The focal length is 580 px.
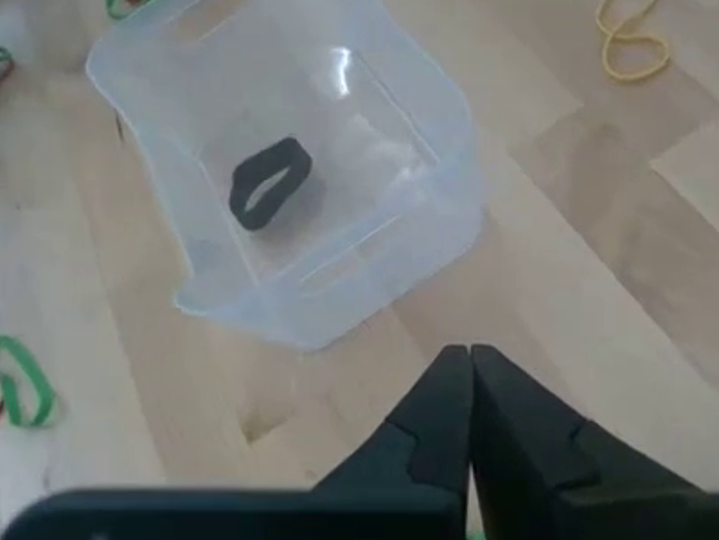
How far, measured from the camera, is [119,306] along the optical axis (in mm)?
351

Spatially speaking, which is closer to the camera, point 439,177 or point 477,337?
point 439,177

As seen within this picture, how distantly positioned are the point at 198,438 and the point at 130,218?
0.511 ft

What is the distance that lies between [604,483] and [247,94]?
0.36 metres

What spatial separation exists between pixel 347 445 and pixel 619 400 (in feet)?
0.39

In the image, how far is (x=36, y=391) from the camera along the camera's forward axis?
0.35 metres

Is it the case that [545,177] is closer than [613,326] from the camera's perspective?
No

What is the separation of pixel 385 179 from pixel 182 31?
5.54 inches

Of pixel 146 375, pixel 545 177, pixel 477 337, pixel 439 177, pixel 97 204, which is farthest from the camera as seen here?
pixel 97 204

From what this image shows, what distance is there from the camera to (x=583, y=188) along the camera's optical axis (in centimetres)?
27.7

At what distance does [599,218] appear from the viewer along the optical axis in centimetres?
26.8

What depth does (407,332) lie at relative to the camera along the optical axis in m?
0.28

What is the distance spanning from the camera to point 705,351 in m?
0.23

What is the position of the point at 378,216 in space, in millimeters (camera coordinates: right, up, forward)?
(8, 20, 222)

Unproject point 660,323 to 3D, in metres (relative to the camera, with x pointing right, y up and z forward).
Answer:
(0.128, -0.022, 0.238)

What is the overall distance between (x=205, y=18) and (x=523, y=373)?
311 mm

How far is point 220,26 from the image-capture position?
1.123 ft

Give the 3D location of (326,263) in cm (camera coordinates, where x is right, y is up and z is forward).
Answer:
(-1.2, 0.2, 22.9)

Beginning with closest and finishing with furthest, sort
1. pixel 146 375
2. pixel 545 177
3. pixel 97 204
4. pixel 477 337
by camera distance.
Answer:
pixel 477 337
pixel 545 177
pixel 146 375
pixel 97 204

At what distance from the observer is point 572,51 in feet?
1.03

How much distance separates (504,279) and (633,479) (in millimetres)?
218

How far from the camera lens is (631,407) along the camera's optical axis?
0.23 metres

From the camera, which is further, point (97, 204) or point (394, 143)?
point (97, 204)
